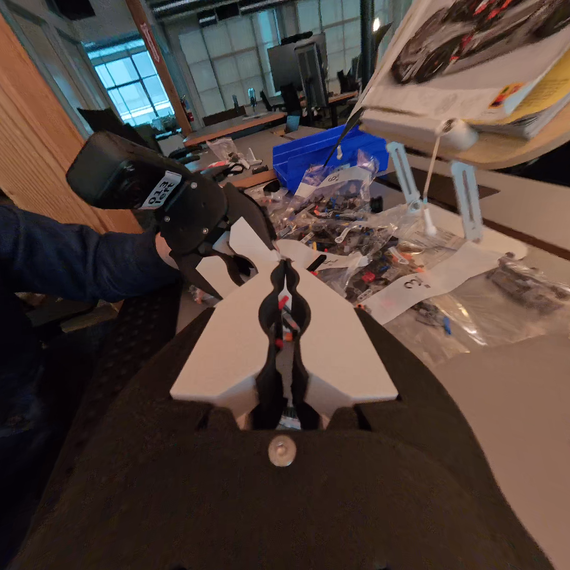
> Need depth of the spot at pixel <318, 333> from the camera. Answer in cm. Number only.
8.3
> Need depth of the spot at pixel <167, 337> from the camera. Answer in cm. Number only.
32.9
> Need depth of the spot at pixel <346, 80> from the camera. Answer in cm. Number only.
471.1
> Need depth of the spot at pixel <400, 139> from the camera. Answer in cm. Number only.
29.6
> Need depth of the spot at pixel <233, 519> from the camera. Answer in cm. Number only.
4.1
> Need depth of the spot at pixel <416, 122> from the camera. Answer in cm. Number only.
24.1
